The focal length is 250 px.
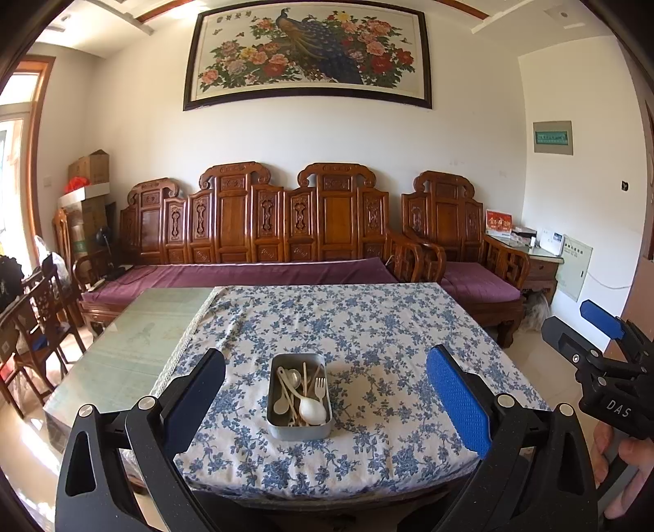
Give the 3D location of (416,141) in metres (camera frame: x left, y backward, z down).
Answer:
(-0.646, -1.528, -0.981)

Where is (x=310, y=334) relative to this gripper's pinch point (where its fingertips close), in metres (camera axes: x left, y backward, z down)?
(0.048, -0.604, 0.131)

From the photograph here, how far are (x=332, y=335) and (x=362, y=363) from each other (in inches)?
5.78

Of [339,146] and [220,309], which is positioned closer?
[220,309]

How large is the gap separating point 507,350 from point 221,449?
5.629 feet

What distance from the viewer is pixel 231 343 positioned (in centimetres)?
68.1

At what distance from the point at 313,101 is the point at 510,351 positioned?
7.085 feet

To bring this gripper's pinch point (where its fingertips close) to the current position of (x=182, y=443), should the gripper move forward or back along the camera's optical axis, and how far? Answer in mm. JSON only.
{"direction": "back", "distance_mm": 65}

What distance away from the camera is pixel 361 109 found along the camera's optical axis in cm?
143.7

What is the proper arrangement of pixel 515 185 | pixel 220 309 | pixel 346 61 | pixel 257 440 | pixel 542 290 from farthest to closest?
pixel 515 185 → pixel 542 290 → pixel 346 61 → pixel 220 309 → pixel 257 440

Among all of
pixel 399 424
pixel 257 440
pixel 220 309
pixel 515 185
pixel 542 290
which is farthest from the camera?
pixel 515 185

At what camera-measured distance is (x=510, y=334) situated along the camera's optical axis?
4.261 feet

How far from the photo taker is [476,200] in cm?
168.6

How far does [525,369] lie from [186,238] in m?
2.469

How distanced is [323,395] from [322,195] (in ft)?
4.415

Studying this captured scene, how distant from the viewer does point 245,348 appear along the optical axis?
2.162 feet

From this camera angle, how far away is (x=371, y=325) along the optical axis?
78.4 centimetres

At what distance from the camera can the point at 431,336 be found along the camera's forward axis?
2.364 ft

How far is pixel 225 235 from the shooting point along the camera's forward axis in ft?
5.265

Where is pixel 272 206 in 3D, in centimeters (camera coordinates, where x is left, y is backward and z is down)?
(36.1, -159.2, -47.4)

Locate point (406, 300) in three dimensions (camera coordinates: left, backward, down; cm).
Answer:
(-30.8, -93.4, 8.6)

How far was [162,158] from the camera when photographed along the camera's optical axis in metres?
1.449

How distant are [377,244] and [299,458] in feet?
4.812

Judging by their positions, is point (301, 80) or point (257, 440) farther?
point (301, 80)

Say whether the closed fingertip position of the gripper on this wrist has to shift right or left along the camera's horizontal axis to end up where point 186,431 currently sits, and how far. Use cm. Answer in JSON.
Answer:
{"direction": "left", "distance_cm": 5.3}

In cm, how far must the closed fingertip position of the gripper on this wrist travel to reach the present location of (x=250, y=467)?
39.2

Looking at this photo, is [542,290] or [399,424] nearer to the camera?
[399,424]
